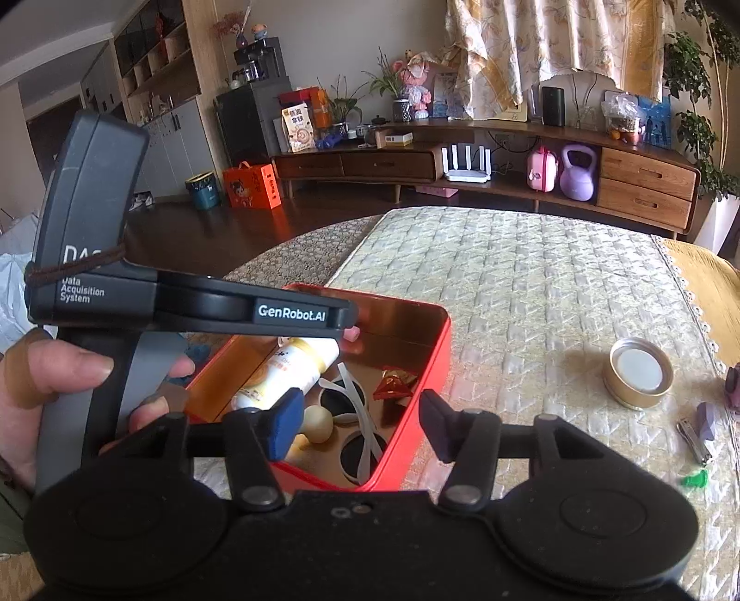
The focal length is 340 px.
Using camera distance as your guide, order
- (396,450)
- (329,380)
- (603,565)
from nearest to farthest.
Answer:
(603,565), (396,450), (329,380)

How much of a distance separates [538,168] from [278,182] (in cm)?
167.2

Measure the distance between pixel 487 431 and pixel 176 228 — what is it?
2863mm

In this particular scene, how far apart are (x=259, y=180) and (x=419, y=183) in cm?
107.9

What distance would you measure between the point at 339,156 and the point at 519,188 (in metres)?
1.024

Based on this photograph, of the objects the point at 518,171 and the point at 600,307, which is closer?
the point at 600,307

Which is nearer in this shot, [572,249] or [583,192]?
[572,249]

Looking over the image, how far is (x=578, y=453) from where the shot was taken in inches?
2.74

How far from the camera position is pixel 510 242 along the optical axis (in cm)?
48.2

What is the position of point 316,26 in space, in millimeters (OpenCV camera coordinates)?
(-305, -1885, 1643)

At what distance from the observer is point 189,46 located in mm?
1851

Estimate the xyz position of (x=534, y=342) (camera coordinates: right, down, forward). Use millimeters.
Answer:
(175, 28, 323)

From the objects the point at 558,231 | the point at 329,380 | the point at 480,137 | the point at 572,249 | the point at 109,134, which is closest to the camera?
the point at 109,134

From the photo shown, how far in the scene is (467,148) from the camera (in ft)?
5.290

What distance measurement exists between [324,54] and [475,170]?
1.264m

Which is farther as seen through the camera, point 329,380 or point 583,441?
point 329,380

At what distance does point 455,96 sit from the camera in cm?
153.8

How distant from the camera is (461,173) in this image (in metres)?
1.666

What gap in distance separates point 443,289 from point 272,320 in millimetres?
320

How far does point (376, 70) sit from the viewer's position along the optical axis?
1.695 metres

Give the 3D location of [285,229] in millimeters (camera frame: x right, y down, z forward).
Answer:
(-441, -486, 1874)

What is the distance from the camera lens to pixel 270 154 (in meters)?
2.112

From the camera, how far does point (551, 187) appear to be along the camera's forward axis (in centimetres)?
137.5
